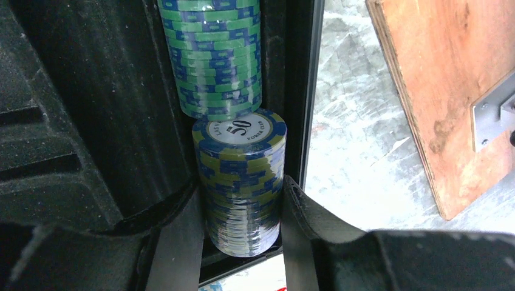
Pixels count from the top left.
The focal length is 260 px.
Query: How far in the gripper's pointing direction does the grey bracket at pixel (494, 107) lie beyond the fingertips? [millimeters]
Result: About 128 mm.
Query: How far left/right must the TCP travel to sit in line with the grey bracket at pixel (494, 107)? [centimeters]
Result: Right 25.7 cm.
